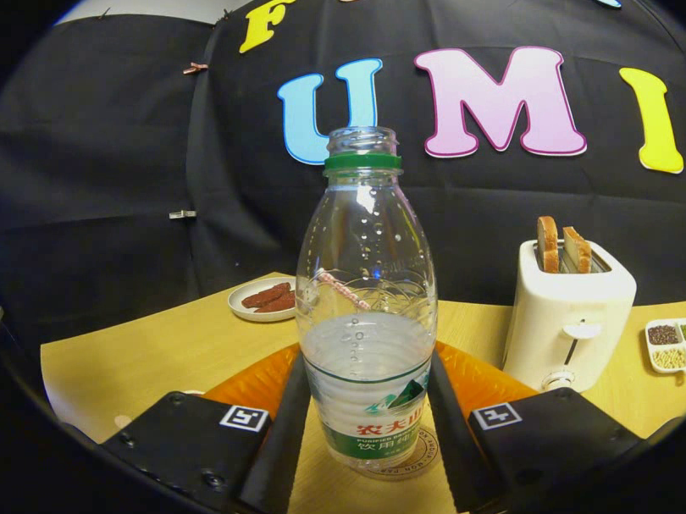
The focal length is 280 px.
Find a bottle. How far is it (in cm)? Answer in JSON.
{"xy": [365, 273], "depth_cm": 9.6}
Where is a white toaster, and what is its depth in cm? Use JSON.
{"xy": [572, 306], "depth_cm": 17.7}
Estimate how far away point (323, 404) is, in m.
0.102
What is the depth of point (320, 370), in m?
0.098
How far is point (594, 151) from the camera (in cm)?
40.0
